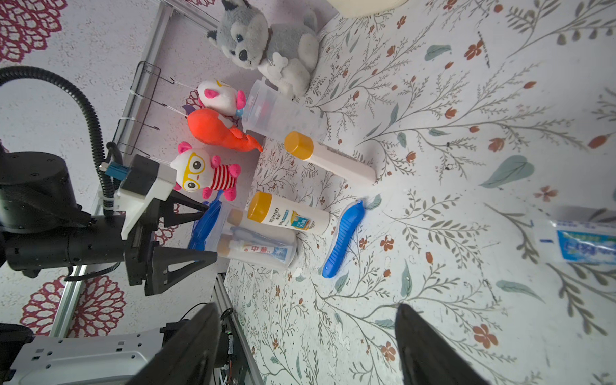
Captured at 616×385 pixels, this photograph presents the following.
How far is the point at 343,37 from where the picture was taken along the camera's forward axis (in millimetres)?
457

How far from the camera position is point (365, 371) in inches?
9.39

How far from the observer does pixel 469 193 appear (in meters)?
0.197

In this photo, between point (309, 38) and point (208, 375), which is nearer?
point (208, 375)

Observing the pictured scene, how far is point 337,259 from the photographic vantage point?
0.985 ft

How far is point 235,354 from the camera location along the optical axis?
1.618 feet

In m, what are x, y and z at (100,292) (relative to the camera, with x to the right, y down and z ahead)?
(-0.600, 0.271, 0.655)

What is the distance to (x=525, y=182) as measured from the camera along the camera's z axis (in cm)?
16.8

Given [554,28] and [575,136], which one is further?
[554,28]

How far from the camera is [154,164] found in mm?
252

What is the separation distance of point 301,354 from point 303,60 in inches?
20.97

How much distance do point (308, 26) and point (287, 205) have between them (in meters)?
0.457

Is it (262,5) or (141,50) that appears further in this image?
(141,50)

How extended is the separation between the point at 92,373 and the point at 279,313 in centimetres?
33.0

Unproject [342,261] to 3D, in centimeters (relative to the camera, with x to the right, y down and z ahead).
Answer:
(4.6, 8.6, 30.6)

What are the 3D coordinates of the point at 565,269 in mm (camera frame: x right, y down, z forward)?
(161, 45, 142)

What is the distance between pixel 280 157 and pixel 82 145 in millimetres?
537

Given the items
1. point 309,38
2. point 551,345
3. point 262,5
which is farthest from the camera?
point 262,5

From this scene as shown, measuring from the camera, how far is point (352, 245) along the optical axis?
299 mm

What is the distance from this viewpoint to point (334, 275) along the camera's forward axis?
0.309 metres

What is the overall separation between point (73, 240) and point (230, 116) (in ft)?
1.734

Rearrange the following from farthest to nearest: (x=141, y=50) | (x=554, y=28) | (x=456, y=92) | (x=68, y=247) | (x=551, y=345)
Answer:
(x=141, y=50) > (x=68, y=247) > (x=456, y=92) > (x=554, y=28) > (x=551, y=345)

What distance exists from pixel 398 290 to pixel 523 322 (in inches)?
3.74
